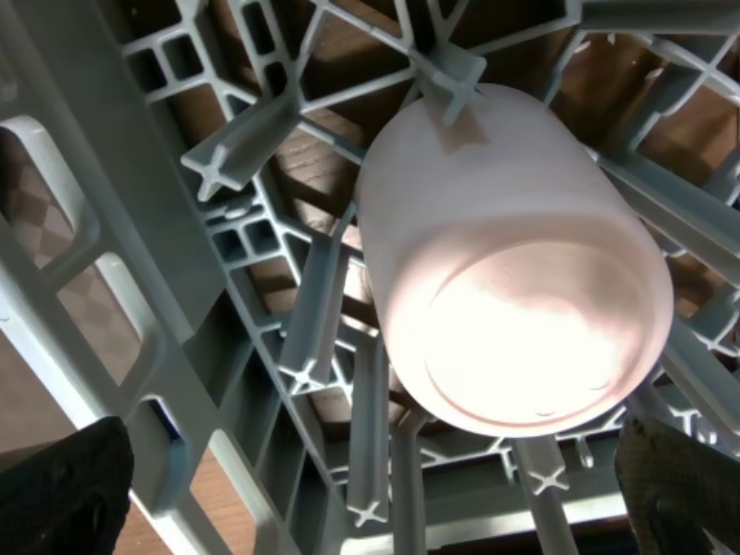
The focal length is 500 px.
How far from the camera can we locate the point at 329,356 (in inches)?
5.31

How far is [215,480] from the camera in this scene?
0.275 metres

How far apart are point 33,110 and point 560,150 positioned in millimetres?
130

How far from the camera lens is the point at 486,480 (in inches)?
10.28

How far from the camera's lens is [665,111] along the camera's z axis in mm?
160

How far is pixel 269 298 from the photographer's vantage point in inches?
8.63

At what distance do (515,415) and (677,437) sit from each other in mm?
31

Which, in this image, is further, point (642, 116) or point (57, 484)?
point (642, 116)

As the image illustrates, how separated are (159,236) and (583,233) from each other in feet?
0.421

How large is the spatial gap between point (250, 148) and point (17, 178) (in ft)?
0.461

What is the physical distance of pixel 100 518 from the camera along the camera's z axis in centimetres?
8.5

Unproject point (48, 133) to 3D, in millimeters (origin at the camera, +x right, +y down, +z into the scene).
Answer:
(-82, -37, 126)

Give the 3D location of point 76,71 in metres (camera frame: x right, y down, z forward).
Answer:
(-0.084, -0.059, 0.140)

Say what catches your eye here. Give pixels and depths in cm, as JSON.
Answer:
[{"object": "grey dishwasher rack", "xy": [245, 262], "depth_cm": 19.6}, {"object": "pink cup", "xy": [521, 293], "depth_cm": 9.5}]

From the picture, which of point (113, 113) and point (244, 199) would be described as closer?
point (113, 113)

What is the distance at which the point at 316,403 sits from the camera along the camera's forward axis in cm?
24.9

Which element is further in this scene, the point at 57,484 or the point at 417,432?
the point at 417,432

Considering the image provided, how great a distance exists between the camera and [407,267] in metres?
0.099
